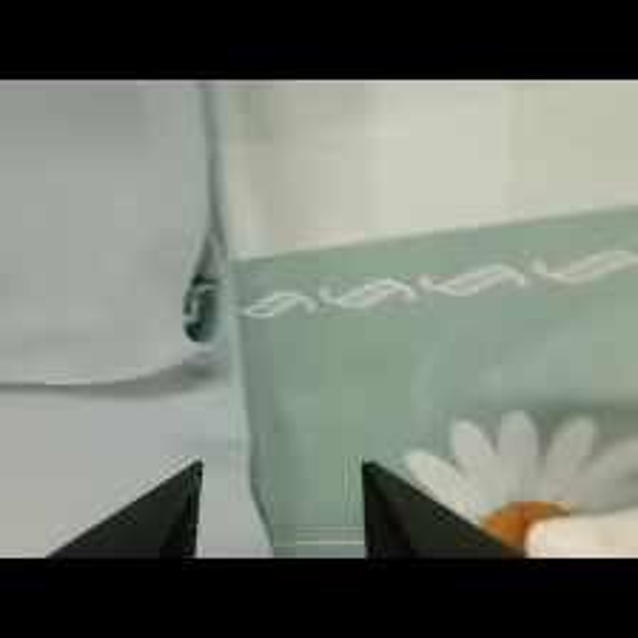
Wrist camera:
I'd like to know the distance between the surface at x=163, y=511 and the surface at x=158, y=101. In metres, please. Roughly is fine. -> around 0.16 m
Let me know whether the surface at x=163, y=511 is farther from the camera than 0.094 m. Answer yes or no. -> yes
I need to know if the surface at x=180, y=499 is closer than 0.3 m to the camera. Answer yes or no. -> yes
